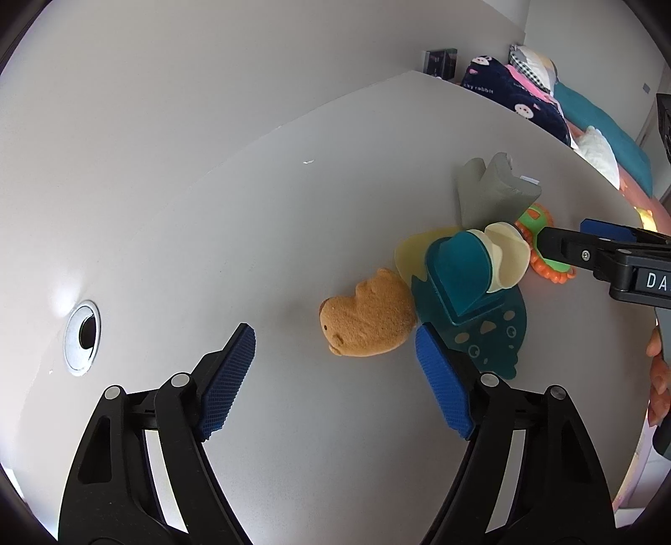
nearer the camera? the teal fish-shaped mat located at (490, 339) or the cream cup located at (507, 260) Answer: The cream cup.
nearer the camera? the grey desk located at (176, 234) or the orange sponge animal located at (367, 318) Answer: The orange sponge animal.
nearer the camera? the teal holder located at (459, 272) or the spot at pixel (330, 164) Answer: The teal holder located at (459, 272).
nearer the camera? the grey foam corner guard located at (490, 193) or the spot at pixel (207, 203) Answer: The grey foam corner guard located at (490, 193).
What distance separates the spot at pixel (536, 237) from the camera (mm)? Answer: ~138 millimeters.
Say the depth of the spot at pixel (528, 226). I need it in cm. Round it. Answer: ~14 centimeters.
